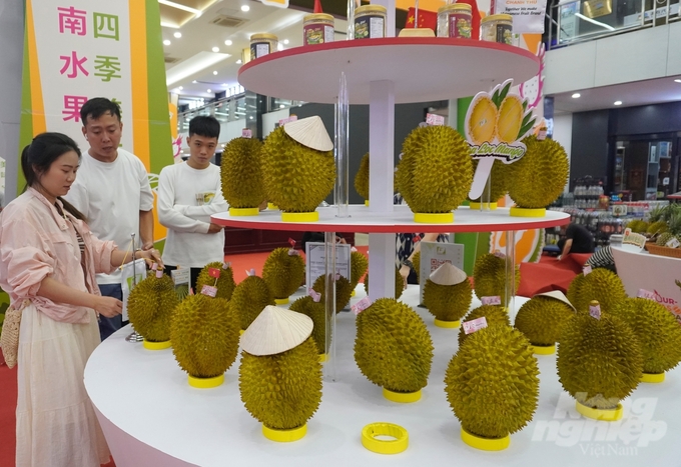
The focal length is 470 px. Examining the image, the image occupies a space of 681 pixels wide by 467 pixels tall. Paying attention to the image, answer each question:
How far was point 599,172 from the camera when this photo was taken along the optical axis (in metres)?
9.84

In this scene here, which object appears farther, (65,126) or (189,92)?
(189,92)

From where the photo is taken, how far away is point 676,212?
2998 mm

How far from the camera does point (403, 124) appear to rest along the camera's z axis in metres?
7.42

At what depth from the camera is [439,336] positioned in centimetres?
171

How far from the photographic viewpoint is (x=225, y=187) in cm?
150

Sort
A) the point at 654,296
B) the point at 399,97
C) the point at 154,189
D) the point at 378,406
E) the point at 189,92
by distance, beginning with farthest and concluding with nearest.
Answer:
the point at 189,92
the point at 154,189
the point at 399,97
the point at 654,296
the point at 378,406

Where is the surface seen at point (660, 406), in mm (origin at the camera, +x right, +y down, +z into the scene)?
(792, 429, 1152)

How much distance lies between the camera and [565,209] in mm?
7648

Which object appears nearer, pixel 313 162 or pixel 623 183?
pixel 313 162

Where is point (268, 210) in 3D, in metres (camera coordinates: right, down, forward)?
(-0.27, -0.09, 1.74)

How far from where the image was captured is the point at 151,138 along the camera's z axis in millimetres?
3451

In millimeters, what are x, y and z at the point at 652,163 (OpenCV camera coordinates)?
(6249, -1404, 9320)

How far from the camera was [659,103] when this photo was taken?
9.06 m

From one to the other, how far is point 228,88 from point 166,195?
44.6 ft

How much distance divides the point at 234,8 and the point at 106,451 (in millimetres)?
7287

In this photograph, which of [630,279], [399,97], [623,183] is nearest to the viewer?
[399,97]

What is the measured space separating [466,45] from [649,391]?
1.03 metres

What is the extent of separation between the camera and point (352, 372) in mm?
1388

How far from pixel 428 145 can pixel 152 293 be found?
0.99m

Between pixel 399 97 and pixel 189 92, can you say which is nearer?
pixel 399 97

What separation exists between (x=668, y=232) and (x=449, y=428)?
2.60m

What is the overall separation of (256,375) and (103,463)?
4.24 ft
